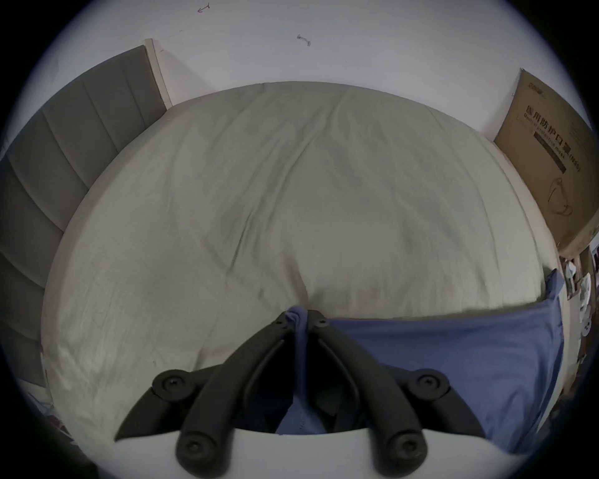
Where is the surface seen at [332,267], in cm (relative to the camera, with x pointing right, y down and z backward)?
(2.4, 1.9, -12.7)

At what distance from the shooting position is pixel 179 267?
0.13 meters

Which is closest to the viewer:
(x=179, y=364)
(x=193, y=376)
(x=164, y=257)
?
(x=193, y=376)

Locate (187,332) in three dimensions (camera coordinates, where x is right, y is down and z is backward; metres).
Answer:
(-0.082, 0.067, -0.102)

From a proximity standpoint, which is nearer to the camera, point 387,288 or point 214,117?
point 387,288

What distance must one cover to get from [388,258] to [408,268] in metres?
0.02

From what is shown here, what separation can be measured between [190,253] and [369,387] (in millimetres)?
153

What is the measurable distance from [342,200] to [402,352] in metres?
0.14

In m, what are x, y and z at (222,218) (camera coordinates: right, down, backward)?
(-0.070, -0.020, -0.150)

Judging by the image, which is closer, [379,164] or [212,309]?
[212,309]

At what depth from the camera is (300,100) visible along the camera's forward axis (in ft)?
1.01

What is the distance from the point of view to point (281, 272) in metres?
0.12

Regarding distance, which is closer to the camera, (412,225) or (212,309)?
(212,309)

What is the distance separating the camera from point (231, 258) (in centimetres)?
13.1

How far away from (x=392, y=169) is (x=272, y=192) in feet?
0.47

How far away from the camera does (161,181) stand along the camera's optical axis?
7.32 inches

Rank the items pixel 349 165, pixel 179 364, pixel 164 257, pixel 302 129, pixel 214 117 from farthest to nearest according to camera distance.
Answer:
pixel 214 117 > pixel 302 129 > pixel 349 165 > pixel 164 257 > pixel 179 364

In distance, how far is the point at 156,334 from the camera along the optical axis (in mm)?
98

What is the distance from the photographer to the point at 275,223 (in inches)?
5.74

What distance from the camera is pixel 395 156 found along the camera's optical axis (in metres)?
0.20

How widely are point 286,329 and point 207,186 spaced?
0.17 metres

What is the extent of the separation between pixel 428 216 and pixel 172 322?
0.25 meters

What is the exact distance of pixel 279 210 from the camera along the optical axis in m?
0.15
